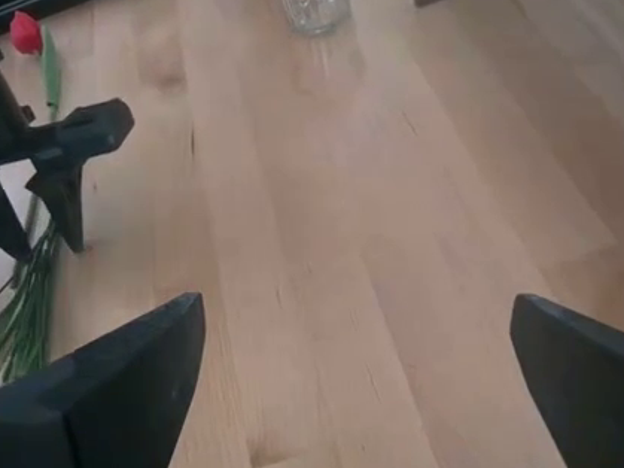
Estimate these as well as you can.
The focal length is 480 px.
The scene depth at pixel (x=449, y=142) is 34.2 cm.
From the camera's viewpoint, the closer of pixel (x=255, y=63) and pixel (x=331, y=435) is pixel (x=331, y=435).
The camera is separated from pixel (x=270, y=269) by 32.2 cm.
